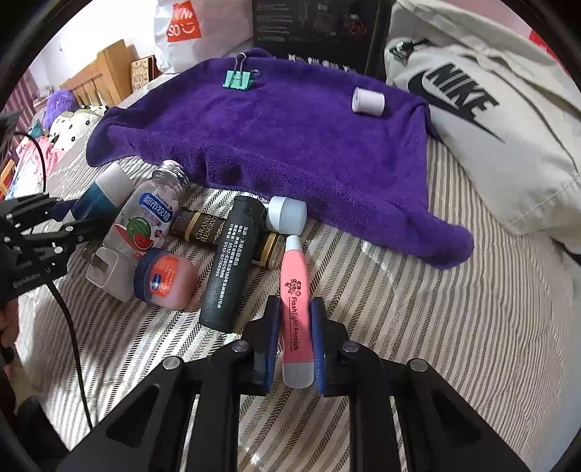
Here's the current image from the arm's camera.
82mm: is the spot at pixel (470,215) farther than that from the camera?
yes
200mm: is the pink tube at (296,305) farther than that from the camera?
no
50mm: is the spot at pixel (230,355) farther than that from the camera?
yes
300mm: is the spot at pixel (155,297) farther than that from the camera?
no
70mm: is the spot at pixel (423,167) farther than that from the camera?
yes
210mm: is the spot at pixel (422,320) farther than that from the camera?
no
